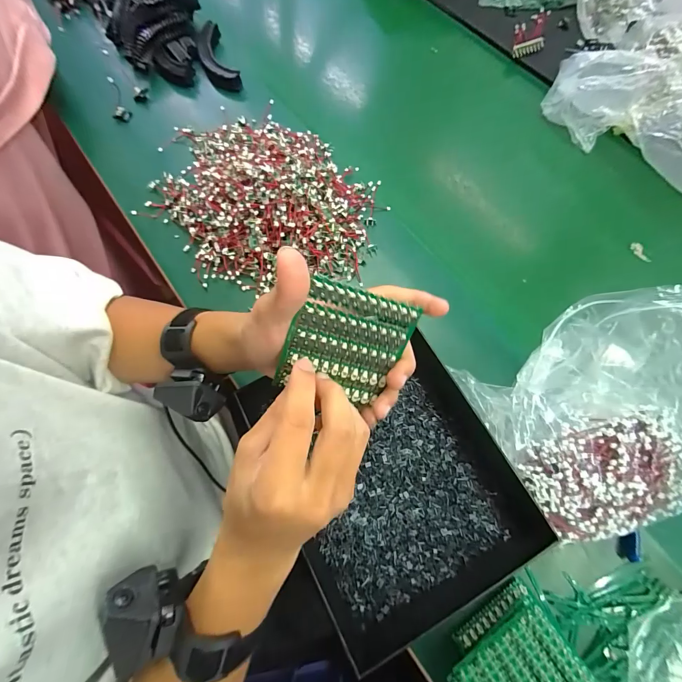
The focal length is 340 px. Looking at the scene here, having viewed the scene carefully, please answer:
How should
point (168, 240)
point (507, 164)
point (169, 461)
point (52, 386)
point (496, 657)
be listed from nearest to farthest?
point (52, 386) < point (496, 657) < point (169, 461) < point (168, 240) < point (507, 164)

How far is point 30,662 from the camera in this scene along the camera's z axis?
0.587ft

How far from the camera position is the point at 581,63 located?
494 millimetres

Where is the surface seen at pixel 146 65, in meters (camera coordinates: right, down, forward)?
(-0.321, -0.456, 0.572)

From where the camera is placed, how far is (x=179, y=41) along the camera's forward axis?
1.900 feet

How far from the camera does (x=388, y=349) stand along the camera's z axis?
24.7cm

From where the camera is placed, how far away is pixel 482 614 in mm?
308

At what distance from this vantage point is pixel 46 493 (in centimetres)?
21.2

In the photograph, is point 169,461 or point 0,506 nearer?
point 0,506

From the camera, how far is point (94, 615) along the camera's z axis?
218 millimetres

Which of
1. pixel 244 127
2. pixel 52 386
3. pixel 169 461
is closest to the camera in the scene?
pixel 52 386

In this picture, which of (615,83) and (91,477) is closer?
(91,477)

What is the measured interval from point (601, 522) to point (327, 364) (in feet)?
0.919

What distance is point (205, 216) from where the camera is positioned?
454 millimetres

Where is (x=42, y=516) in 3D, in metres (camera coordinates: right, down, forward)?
(-0.180, 0.106, 0.208)

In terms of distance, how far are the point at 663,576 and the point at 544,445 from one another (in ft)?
0.629

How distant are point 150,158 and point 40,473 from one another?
1.603ft

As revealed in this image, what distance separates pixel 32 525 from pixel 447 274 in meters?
0.684

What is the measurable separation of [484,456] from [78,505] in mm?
329

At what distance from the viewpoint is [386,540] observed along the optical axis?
309mm

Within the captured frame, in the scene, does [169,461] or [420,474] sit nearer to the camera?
[420,474]

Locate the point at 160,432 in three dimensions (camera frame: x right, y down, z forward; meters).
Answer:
(-0.199, 0.101, 0.380)

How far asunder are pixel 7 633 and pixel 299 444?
0.171 meters
